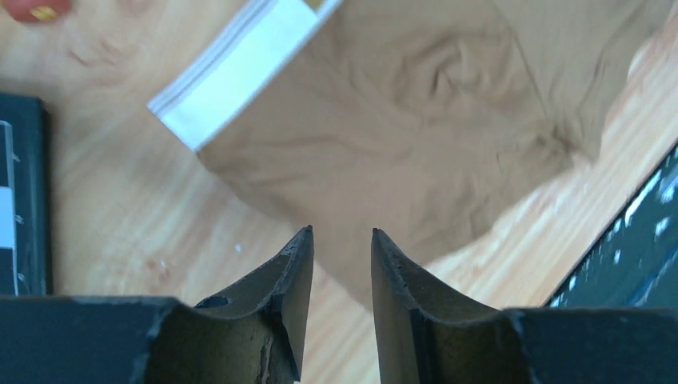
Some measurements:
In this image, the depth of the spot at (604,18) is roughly twenty-three centimetres.
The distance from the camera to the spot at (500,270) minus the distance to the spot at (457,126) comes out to four centimetres.
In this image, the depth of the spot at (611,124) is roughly twenty-five centimetres.
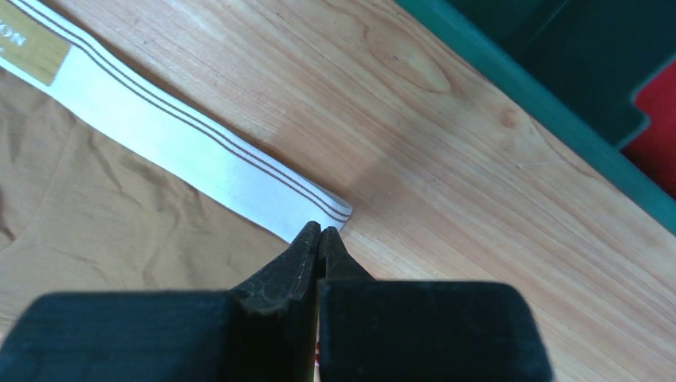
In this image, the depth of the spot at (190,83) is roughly fifteen centimetres.
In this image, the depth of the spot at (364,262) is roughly nineteen centimetres.
